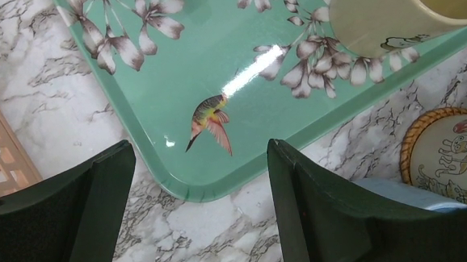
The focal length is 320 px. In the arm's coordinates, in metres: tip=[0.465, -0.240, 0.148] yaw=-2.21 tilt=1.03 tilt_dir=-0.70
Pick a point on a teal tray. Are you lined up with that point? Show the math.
Teal tray: at (254, 54)
Spot straight below the gripper: (192, 150)
Error right in the image ~ 0.055 m
Error up in the image ~ 0.086 m
Image right, in the arm's axes = (cos(yaw), sin(yaw)) = (cos(-2.21), sin(-2.21)) = (-0.597, -0.803)
Image up, in the arm's axes = (-sin(yaw), cos(yaw)) = (0.803, -0.597)
Move = error right * image right + error up * image up = 0.055 * (-0.597, -0.803) + 0.086 * (0.803, -0.597) = (0.036, -0.096) m
New position = tip + move = (0.465, -0.240) + (0.036, -0.096) = (0.501, -0.336) m
Length of the move = sqrt(0.036**2 + (-0.096)**2) = 0.103 m
Lined up (within 0.02 m)? 0.103 >= 0.02, so no
